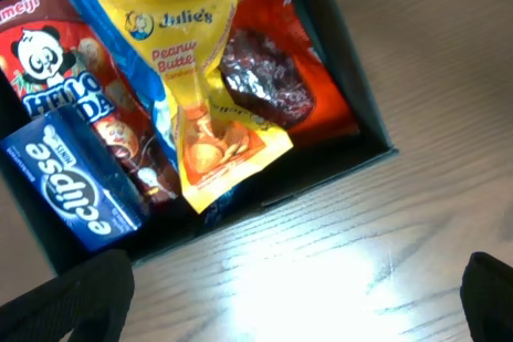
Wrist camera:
**Question:** For an observer opposite the camera and looking at it, does the yellow biscuit packet at (203, 75) appear to the left of the red panda packet at (49, 65)?
Options: no | yes
**Answer:** yes

**Question:** Which direction, left or right, should a viewer glance to move from the blue mint packet at (77, 183) over to the yellow biscuit packet at (203, 75) in this picture?
Options: left | right
**Answer:** right

**Question:** Suppose the image is cut down the middle and the two halves trade places. Would the red panda packet at (49, 65) then sit in the left-hand half?
Options: no | yes
**Answer:** no

